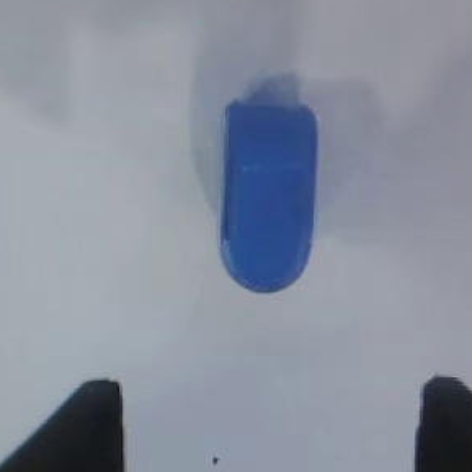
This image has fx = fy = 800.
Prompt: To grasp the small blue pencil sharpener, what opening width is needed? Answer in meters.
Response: 0.018 meters

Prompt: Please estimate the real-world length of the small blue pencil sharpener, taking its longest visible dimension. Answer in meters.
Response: 0.039 meters

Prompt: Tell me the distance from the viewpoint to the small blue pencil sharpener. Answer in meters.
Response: 0.164 meters

